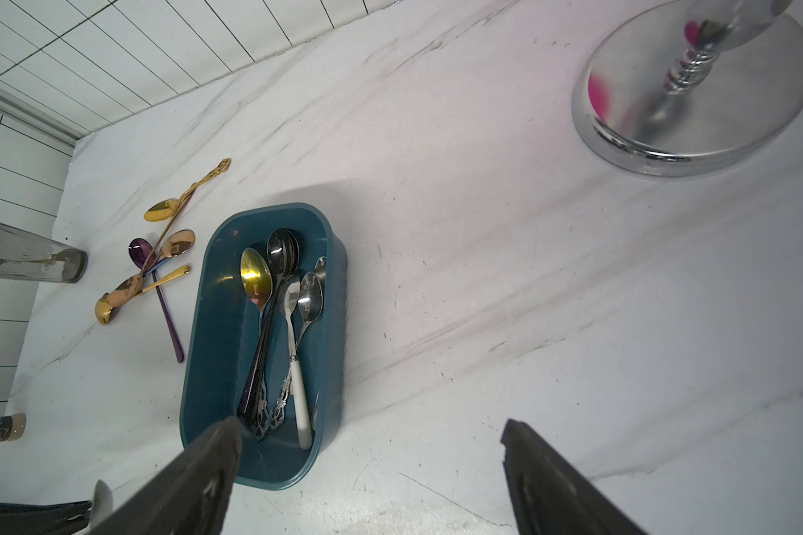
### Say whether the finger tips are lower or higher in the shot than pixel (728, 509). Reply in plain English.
The finger tips are higher in the shot.

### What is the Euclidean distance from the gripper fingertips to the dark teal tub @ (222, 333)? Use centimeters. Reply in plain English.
Distance is 30.5cm.

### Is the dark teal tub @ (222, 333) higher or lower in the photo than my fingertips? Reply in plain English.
In the photo, the dark teal tub @ (222, 333) appears higher than the fingertips.

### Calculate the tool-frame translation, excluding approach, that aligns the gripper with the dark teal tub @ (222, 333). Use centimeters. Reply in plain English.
Go 17.2cm left and 13.1cm down.

